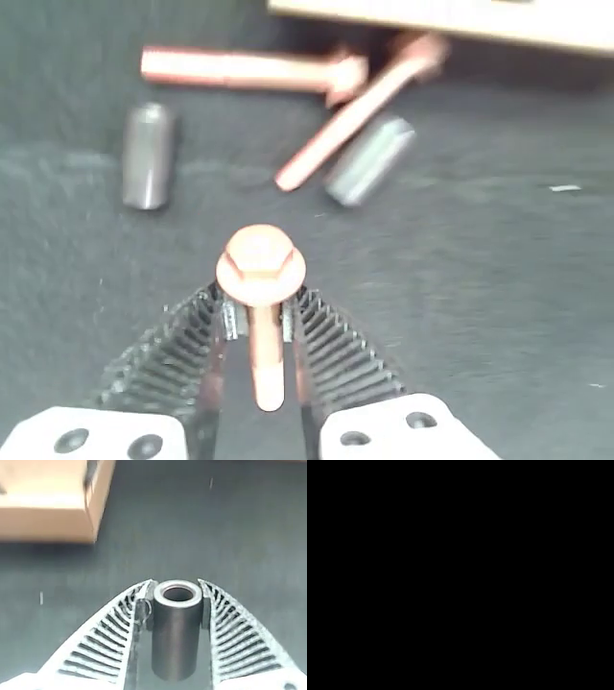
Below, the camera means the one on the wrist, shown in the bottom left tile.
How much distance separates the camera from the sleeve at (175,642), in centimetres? 12.0
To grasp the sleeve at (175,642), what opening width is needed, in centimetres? 1.9
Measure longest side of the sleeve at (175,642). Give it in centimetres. 4.2
